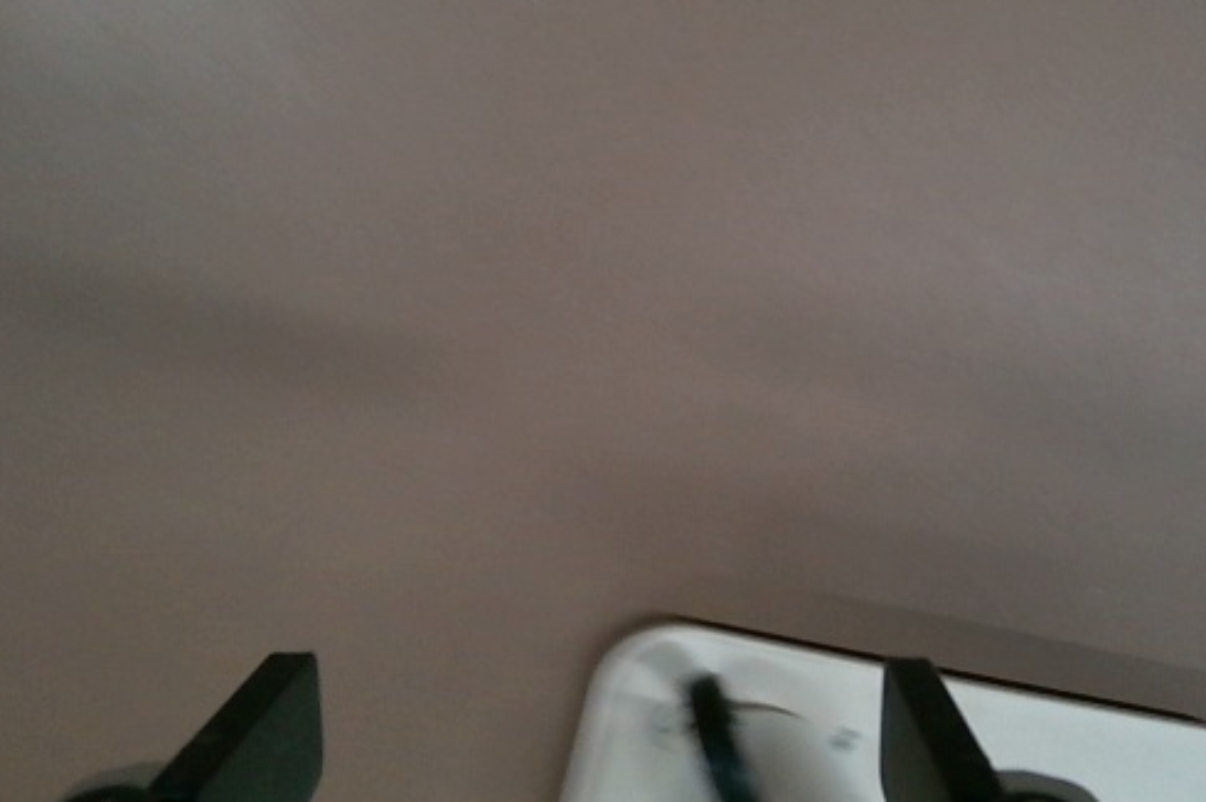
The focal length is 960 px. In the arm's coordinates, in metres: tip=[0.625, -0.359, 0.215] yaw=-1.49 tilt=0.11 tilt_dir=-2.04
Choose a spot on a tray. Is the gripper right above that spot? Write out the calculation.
Tray: at (616, 793)
Going straight down, the gripper lands at: (584, 426)
Gap right in the picture ≈ 0.009 m
Gap up in the picture ≈ -0.159 m
Picture right, in the arm's axes = (cos(yaw), sin(yaw)) = (cos(-1.49), sin(-1.49)) = (0.081, -0.997)
Picture up, in the arm's axes = (-sin(yaw), cos(yaw)) = (0.997, 0.081)
Move = gap right × picture right + gap up × picture up = 0.009 × (0.081, -0.997) + (-0.159) × (0.997, 0.081) = (-0.158, -0.022) m
New position = tip + move = (0.625, -0.359) + (-0.158, -0.022) = (0.467, -0.381) m
Length of the move = √((-0.158)² + (-0.022)²) = 0.160 m
Lined up (within 0.02 m)? 0.160 ≥ 0.02, so no
